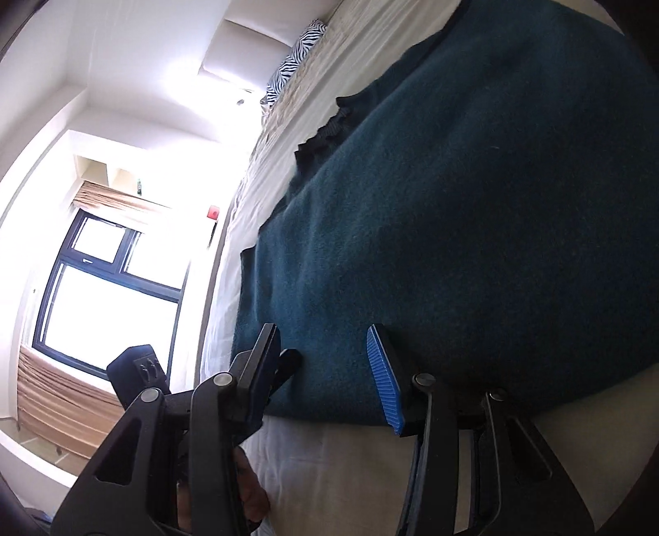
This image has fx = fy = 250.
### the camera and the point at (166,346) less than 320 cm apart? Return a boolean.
True

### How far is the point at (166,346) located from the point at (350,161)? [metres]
2.671 m

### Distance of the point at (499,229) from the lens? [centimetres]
8.5 cm

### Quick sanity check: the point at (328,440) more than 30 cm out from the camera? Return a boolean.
False

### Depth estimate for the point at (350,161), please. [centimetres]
19.8 cm

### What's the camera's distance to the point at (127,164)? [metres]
1.773 m

